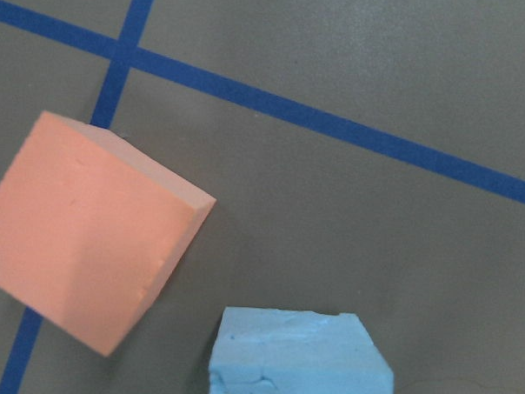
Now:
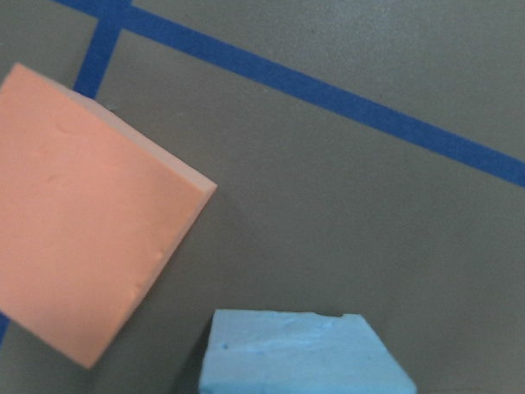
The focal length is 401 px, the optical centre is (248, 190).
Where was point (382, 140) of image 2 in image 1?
[362, 155]
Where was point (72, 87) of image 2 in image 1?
[90, 120]
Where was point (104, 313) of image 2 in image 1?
[118, 311]
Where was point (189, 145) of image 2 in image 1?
[191, 166]
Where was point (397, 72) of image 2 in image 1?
[373, 94]
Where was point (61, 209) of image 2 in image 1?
[81, 227]
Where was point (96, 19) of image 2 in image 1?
[109, 60]
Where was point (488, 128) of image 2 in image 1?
[460, 140]
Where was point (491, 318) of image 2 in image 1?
[469, 314]
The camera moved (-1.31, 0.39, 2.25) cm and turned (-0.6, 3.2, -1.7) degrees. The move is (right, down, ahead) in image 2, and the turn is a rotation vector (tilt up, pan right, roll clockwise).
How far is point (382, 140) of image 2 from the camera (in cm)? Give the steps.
In image 1: (362, 155)
Lens distortion: small
Corrected for the turn = (362, 155) rotated by (0.6, -3.2, 1.7) degrees = (339, 154)
Shift in x = 339 − 382 = -43 px
Pixels from centre = 339 − 248 = 91 px
Depth = (focal length × move right − pixels from centre × move ahead) ÷ shift = (401 × (-1.31) − 91 × 2.25) ÷ (-43) = (-525.31 − 204.75) ÷ (-43) = -730.06 ÷ (-43) = 17.0 cm
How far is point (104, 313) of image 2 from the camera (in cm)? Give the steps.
In image 1: (118, 311)
Lens distortion: small
Corrected for the turn = (118, 311) rotated by (0.6, -3.2, 1.7) degrees = (90, 305)
Shift in x = 90 − 104 = -14 px
Pixels from centre = 90 − 248 = -158 px
Depth = (focal length × move right − pixels from centre × move ahead) ÷ shift = (401 × (-1.31) − (-158) × 2.25) ÷ (-14) = (-525.31 − (-355.5)) ÷ (-14) = -169.81 ÷ (-14) = 12.1 cm
